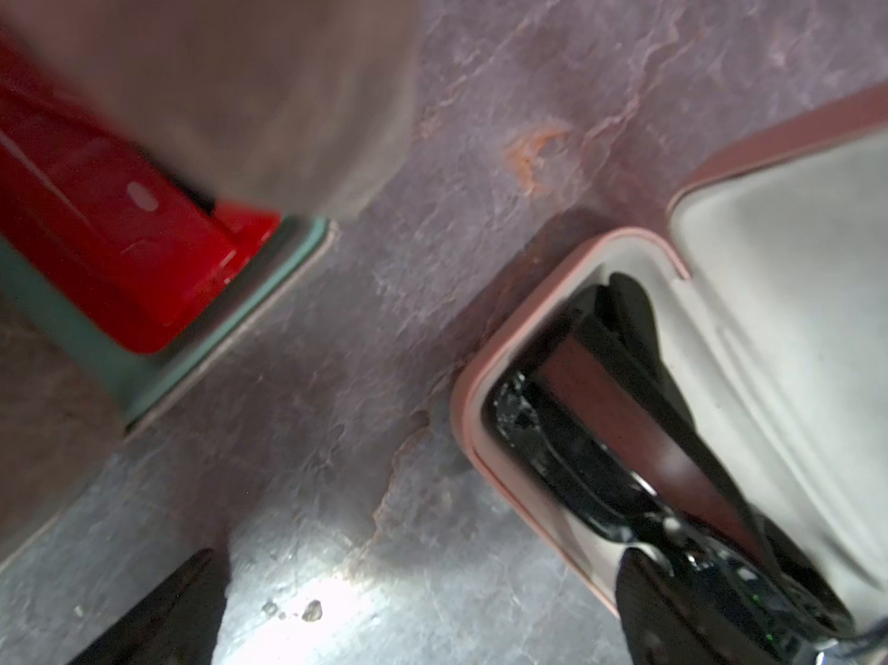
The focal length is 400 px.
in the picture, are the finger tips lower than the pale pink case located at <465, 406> Yes.
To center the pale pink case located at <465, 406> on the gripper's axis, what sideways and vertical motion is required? Right 11 millimeters, up 36 millimeters.
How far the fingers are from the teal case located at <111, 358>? 82 millimeters.
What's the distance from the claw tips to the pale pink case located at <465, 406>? 40 millimeters.
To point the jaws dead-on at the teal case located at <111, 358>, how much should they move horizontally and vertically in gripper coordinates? Left 64 millimeters, up 49 millimeters.
